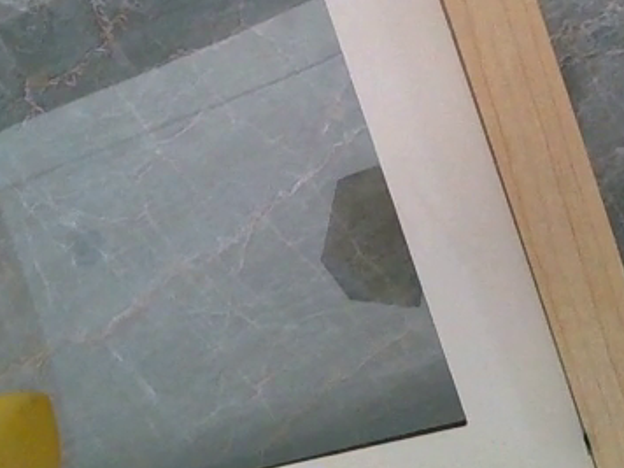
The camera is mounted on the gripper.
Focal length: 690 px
Looking at this photo, is the spot at pixel (507, 325) or the spot at pixel (305, 281) farther from where the picture was taken? Answer in a sentence.
Between the spot at pixel (305, 281) and the spot at pixel (507, 325), the one that lies farther from the camera is the spot at pixel (305, 281).

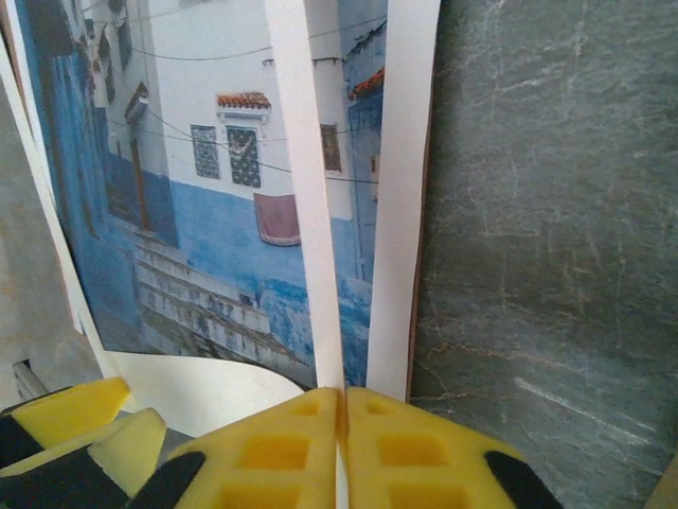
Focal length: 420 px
Looking at this photo, is the spot at pixel (425, 389) or the spot at pixel (359, 440) farther from where the picture was taken? Answer in a sentence.
Between the spot at pixel (359, 440) and the spot at pixel (425, 389), the one that lies farther from the camera is the spot at pixel (425, 389).

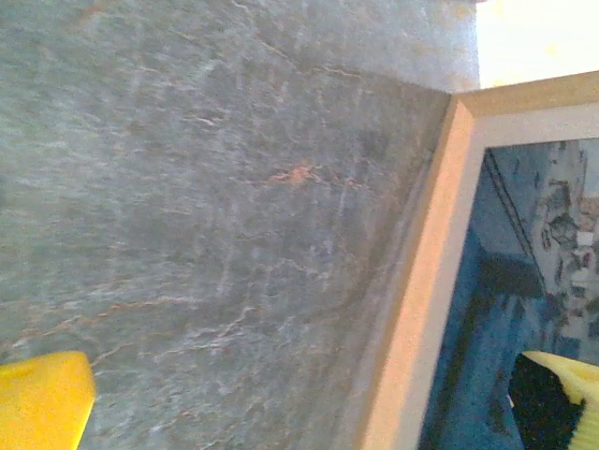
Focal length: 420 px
Looking at this photo, is the spot at pixel (348, 390) or the spot at pixel (181, 76) farther from where the picture was taken? Answer in a sentence.
Between the spot at pixel (181, 76) and the spot at pixel (348, 390), the one that lies farther from the camera is the spot at pixel (348, 390).

